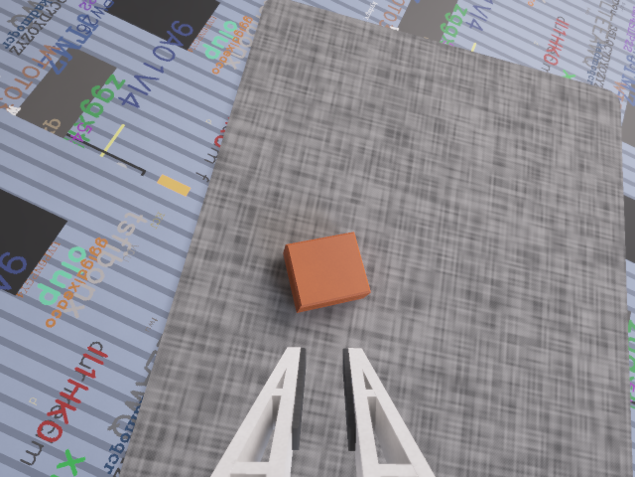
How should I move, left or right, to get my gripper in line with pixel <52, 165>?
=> left
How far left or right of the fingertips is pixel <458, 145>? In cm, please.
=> 8.8 cm right
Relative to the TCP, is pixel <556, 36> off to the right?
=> yes
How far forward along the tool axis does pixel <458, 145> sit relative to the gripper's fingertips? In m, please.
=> ~0.170 m
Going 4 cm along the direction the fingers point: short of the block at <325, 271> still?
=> yes
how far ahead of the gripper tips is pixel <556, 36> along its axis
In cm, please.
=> ~23.8 cm
